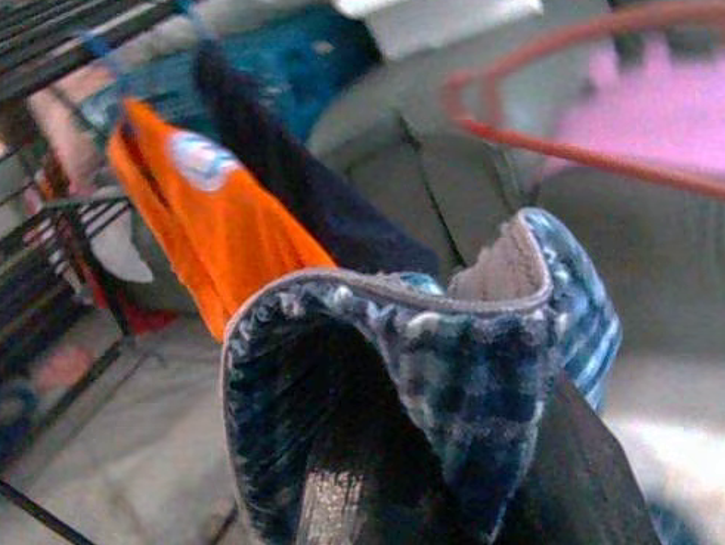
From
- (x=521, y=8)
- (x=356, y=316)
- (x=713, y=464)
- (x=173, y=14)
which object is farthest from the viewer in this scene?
(x=521, y=8)

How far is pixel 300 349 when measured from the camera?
7.5 cm

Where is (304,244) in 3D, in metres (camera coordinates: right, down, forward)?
(-0.052, -0.025, 0.547)

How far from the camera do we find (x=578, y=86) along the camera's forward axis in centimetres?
99.8

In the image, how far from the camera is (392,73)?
106.2 centimetres

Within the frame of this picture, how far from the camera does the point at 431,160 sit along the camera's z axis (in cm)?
95.4

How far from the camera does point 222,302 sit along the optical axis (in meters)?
0.619

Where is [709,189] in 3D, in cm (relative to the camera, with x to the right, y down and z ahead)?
(43.4, -10.4, 71.9)

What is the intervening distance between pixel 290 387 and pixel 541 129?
88.5cm

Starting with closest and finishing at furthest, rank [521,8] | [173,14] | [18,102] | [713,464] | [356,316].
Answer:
[356,316] < [18,102] < [173,14] < [713,464] < [521,8]

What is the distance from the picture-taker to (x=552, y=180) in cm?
83.1

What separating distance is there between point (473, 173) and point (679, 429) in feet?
1.686

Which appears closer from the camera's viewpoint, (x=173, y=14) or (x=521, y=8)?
(x=173, y=14)

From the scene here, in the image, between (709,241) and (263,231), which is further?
(709,241)

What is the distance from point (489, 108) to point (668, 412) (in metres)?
0.559

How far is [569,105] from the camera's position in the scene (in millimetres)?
946

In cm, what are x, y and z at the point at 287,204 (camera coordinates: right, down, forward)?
(-7.4, -6.7, 59.7)

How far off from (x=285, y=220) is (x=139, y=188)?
17.9cm

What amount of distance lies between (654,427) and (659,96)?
51.3 cm

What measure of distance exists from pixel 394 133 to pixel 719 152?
18.57 inches

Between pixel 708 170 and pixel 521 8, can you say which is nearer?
pixel 708 170

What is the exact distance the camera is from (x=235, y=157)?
639 mm

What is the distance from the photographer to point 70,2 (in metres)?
0.898
